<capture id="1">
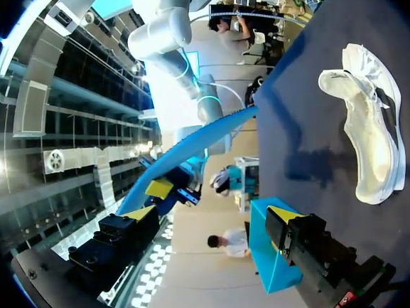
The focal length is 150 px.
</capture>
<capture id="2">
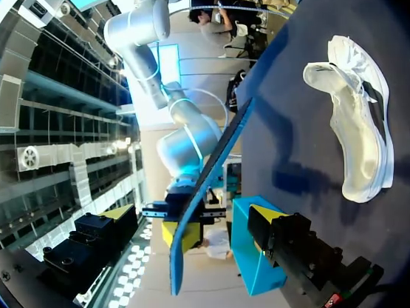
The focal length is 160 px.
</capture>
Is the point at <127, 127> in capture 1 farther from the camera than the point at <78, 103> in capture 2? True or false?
True.

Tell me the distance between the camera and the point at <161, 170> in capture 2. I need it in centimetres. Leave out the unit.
249

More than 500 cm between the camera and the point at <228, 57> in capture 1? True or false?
False.

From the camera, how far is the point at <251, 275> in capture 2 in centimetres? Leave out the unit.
50

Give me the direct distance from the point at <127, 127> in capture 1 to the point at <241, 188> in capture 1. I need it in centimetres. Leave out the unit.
556

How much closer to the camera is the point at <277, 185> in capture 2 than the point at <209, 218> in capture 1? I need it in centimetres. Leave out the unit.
201

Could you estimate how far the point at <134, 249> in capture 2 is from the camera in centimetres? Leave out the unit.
491

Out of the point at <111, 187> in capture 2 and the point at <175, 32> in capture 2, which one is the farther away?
point at <111, 187> in capture 2

